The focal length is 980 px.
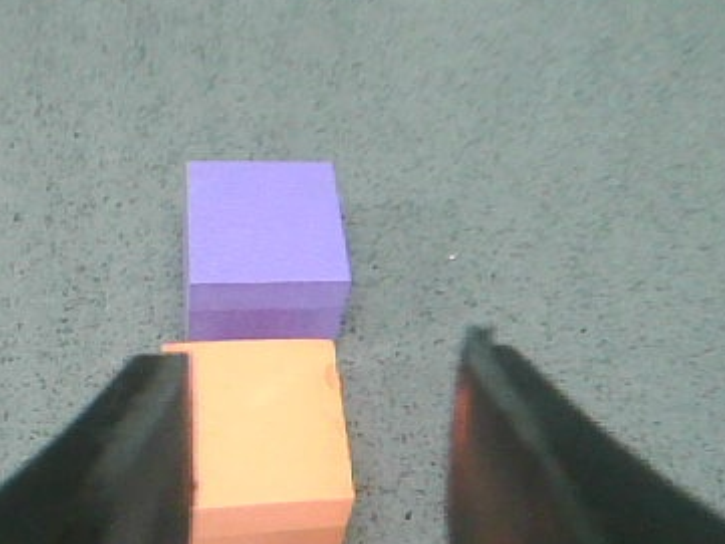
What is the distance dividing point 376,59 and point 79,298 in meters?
0.217

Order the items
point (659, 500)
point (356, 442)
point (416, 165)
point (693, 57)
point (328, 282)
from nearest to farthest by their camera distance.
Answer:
point (659, 500) < point (328, 282) < point (356, 442) < point (416, 165) < point (693, 57)

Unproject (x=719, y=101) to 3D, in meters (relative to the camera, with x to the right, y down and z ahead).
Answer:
(0.200, -0.096, 0.558)

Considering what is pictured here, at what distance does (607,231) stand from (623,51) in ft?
0.467

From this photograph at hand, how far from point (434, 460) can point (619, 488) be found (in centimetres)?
31.7

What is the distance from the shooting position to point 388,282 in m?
0.447

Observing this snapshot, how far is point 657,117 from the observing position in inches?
21.37

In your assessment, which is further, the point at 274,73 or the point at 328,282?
the point at 274,73

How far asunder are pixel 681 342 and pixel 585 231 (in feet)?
0.226

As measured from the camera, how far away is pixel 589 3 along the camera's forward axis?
596mm

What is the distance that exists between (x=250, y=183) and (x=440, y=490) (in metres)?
0.141

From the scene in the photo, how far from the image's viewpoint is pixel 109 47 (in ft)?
1.676

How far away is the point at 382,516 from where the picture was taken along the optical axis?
0.381 m

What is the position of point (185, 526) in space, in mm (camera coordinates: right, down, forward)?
(-19, 28, 110)

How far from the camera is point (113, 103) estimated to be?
19.17 inches

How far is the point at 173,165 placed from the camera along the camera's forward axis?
1.540 ft

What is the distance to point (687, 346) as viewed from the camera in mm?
453

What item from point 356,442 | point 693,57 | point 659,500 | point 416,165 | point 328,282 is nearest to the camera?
point 659,500

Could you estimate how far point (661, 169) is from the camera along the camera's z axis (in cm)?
51.8

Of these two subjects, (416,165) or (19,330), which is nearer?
(19,330)

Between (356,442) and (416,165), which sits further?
(416,165)

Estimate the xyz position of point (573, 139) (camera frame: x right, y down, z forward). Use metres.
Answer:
(0.111, -0.070, 0.522)

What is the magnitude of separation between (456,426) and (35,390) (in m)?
0.306
